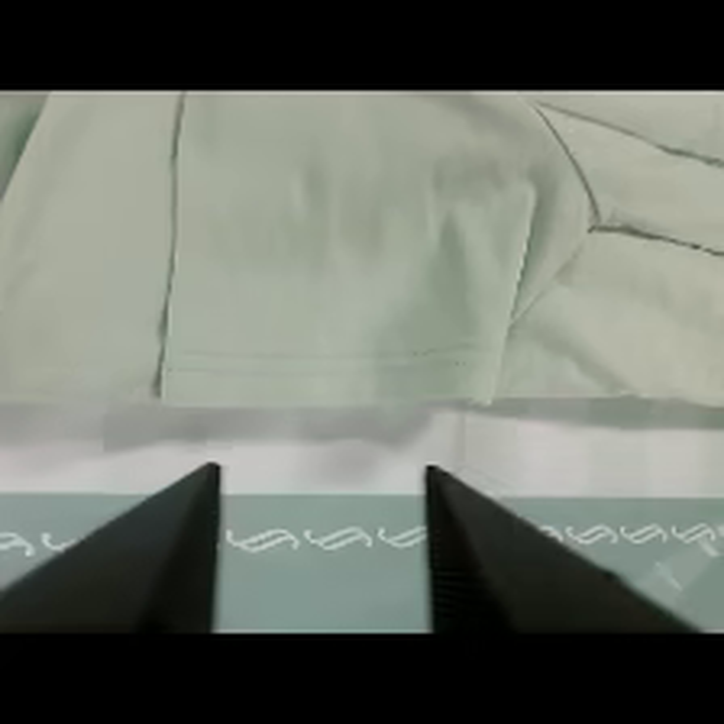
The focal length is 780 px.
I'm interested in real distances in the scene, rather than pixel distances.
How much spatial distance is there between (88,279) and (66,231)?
0.74 inches

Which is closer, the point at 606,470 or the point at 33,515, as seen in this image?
the point at 33,515

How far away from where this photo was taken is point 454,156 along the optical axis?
34.1cm

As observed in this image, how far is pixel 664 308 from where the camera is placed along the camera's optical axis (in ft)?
1.293

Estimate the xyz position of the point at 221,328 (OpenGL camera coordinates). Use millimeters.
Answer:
(-45, 18, -304)

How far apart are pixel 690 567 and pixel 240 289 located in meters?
0.281

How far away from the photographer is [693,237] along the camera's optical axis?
398mm

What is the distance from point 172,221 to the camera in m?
0.295

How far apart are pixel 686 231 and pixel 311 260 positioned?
0.206 meters

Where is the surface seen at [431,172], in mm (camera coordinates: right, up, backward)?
(41, 88, -337)

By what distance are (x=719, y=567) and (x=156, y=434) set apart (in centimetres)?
31.1

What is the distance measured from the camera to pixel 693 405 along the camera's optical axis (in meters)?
0.405

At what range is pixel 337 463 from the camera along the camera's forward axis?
32.7cm

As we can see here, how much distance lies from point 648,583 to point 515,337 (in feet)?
0.497

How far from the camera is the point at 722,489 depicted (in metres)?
0.416

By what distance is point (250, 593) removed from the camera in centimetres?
31.4

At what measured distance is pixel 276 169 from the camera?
30.9 cm

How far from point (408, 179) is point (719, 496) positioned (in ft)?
0.799

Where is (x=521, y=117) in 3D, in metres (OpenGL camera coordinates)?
(0.084, 0.117, -0.353)
